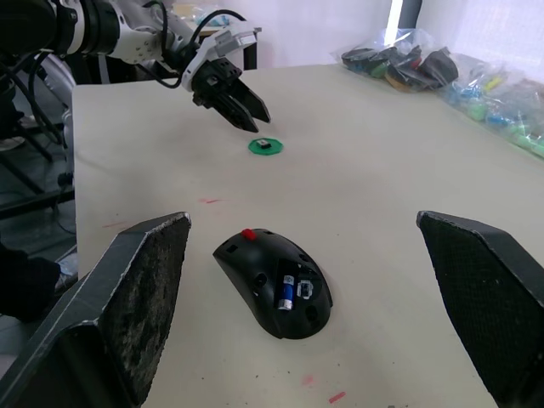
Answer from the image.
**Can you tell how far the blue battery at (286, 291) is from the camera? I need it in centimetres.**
About 23.2 cm.

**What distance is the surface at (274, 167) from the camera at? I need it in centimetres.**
I'd say 41.7 cm.

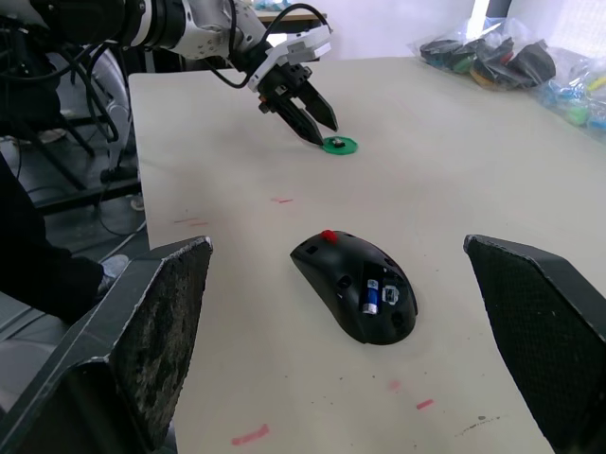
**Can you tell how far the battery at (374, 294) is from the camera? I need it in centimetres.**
About 24.7 cm.

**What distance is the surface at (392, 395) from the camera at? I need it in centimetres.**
I'd say 21.2 cm.

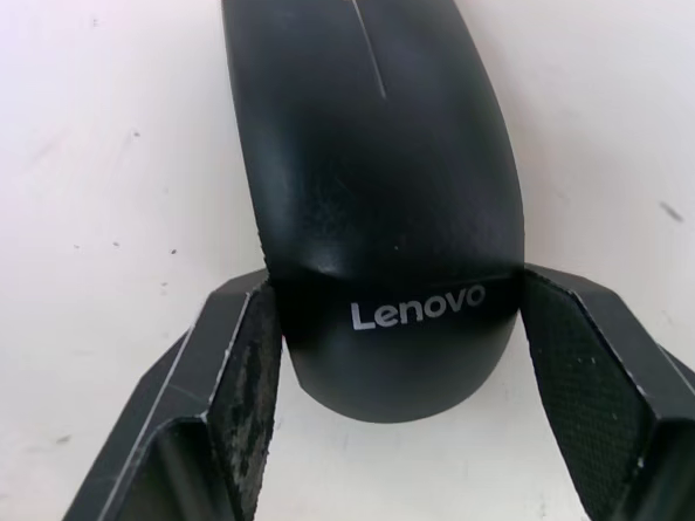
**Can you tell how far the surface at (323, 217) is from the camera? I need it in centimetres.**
About 8.3 cm.

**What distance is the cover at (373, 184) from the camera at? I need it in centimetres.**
I'd say 8.3 cm.

